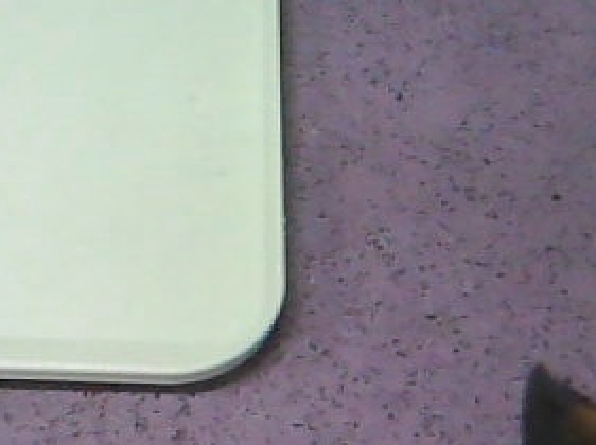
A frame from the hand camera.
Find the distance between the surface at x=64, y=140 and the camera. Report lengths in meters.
0.366
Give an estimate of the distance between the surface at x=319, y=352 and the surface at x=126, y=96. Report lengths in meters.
0.129
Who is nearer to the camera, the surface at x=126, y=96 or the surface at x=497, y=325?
surface at x=497, y=325
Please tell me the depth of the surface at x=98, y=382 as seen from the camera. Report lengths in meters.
0.306
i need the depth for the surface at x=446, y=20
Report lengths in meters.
0.431
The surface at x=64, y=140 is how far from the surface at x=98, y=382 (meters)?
0.100
